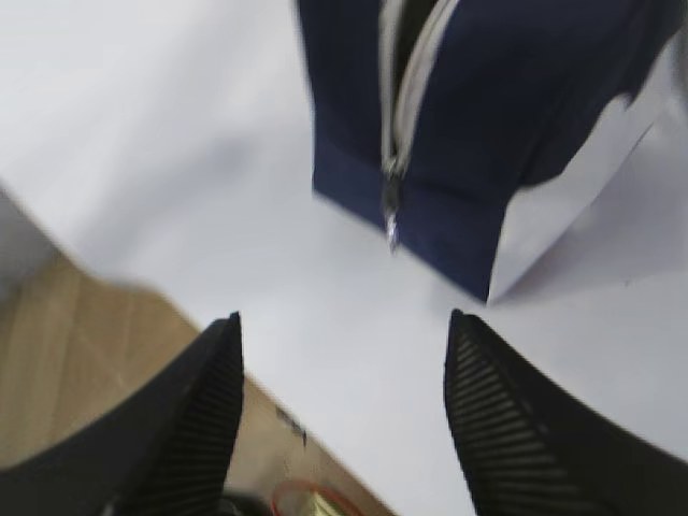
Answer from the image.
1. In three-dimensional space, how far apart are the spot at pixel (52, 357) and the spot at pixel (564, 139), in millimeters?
1243 millimetres
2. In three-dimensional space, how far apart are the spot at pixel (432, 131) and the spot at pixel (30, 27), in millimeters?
538 millimetres
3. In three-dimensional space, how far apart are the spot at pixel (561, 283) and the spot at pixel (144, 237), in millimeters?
292 millimetres
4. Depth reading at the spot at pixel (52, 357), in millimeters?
1174 millimetres
